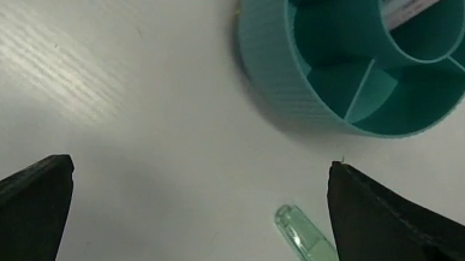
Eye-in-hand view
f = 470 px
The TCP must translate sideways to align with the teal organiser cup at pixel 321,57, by 76 millimeters to the right.
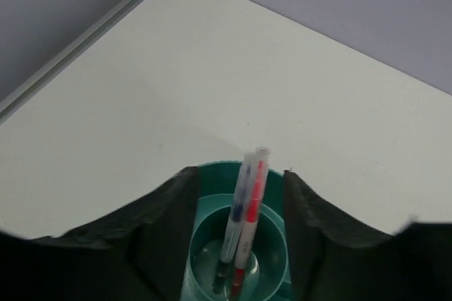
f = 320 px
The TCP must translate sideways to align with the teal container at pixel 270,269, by 19 millimeters to the right.
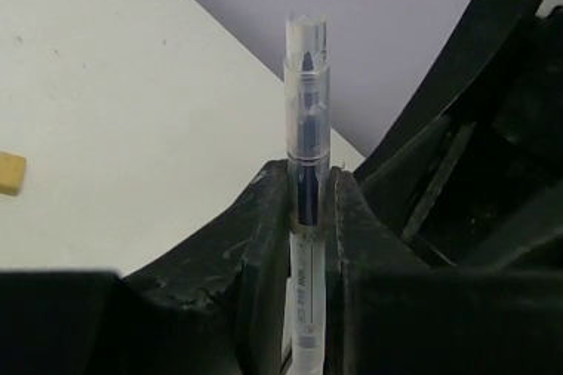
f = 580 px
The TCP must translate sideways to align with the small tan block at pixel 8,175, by 257 millimeters to the left.
